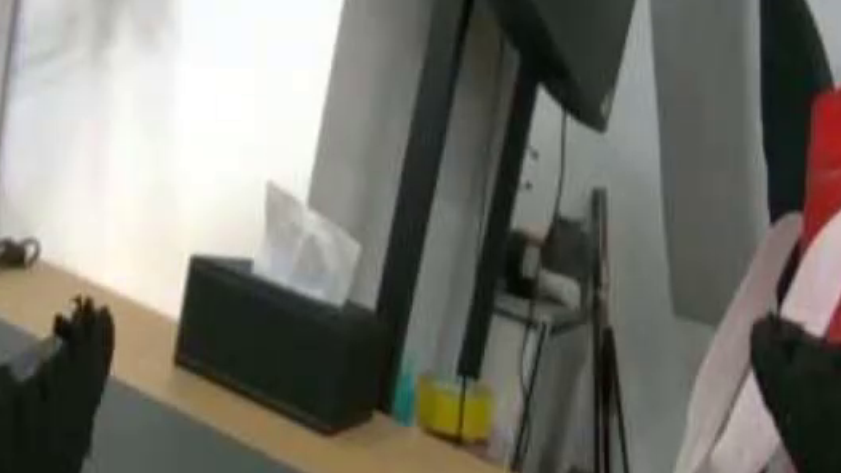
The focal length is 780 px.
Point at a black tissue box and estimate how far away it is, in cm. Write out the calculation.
Position in the image: (302, 355)
Endpoints: (182, 306), (379, 383)
Apparent size = √((379 - 182)² + (383 - 306)²) = 212 px
Actual size ≈ 22.7 cm
Depth = focal length · actual size / apparent size = 780 · 22.7 / 212 = 83.5 cm
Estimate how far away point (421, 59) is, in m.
1.160
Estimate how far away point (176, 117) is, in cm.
105.8
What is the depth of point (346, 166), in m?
1.056
